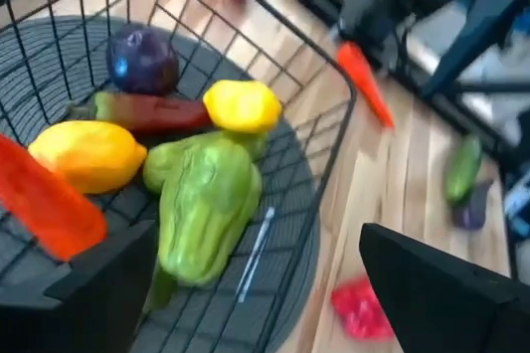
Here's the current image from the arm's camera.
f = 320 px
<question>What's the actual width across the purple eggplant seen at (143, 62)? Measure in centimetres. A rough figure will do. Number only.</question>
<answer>6</answer>
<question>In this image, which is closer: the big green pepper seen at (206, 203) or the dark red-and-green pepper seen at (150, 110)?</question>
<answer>big green pepper</answer>
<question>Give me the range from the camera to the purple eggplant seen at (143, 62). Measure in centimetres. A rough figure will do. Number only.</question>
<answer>27</answer>
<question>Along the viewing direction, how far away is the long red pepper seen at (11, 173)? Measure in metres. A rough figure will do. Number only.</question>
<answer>0.18</answer>
